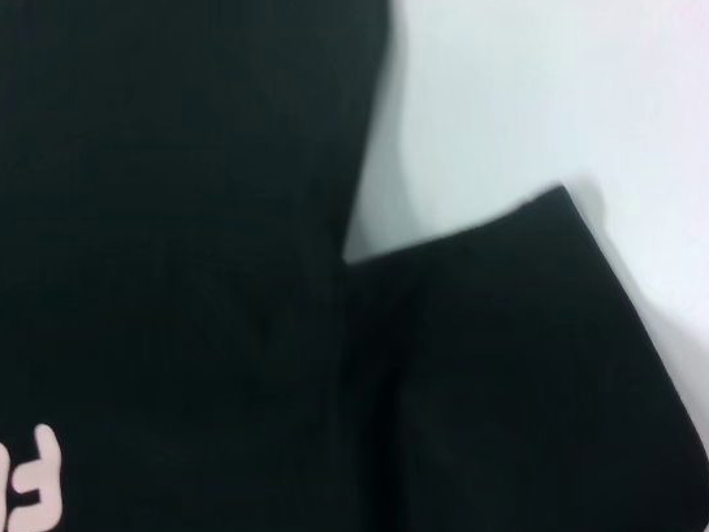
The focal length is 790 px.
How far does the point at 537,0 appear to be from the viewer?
0.30 meters

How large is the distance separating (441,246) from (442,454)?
7.4 cm

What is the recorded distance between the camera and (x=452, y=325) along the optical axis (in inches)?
10.82

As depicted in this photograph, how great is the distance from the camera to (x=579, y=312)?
25.5 centimetres

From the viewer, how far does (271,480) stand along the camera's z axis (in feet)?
0.96

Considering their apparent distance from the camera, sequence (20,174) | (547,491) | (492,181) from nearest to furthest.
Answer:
(547,491) → (492,181) → (20,174)

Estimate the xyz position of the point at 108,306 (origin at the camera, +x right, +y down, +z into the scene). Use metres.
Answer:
(-0.116, 0.019, 0.375)

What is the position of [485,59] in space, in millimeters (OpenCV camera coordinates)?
(51, -81, 309)

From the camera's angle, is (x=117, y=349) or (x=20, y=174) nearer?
(x=117, y=349)

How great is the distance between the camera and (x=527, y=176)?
0.28 meters

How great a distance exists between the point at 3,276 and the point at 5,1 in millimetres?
209

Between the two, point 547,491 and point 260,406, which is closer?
point 547,491

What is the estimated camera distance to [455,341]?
0.893 feet

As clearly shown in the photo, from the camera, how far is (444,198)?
29.9 centimetres

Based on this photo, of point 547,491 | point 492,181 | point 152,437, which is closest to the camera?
point 547,491

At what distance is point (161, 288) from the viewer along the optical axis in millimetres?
359

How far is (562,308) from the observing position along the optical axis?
25.8 cm

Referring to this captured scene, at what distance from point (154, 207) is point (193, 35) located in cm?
9.6

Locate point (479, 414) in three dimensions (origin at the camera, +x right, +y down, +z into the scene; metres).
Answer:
(0.041, 0.049, 0.260)

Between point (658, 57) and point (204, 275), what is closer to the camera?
point (658, 57)

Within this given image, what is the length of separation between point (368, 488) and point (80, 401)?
0.528 ft

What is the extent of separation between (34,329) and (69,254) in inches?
1.62

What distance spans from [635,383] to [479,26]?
156mm
